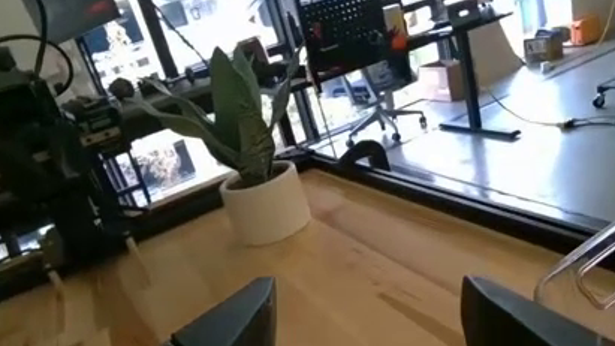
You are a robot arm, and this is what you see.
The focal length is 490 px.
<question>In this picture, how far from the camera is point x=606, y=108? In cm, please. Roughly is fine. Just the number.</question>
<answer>306</answer>
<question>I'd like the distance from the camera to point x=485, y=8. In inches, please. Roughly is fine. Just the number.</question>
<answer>114</answer>
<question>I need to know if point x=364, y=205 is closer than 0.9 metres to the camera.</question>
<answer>Yes</answer>
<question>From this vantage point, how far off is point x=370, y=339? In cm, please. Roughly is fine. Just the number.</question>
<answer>37</answer>
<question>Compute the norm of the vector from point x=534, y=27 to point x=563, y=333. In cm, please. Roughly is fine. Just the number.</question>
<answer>505</answer>
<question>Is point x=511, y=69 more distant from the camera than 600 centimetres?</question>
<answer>No</answer>
